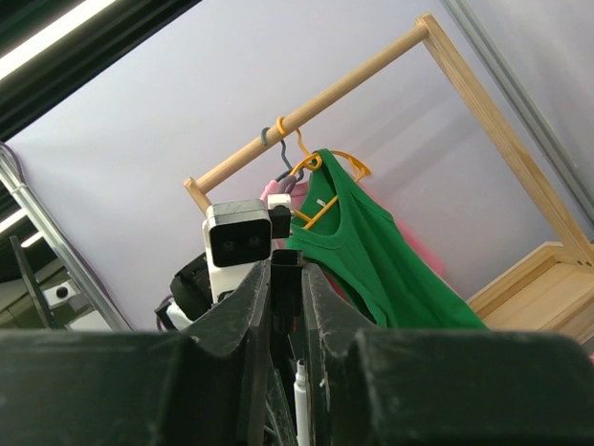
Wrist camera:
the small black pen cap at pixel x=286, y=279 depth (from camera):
13.3 centimeters
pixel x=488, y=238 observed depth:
86.4 centimeters
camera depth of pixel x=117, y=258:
82.1 centimeters
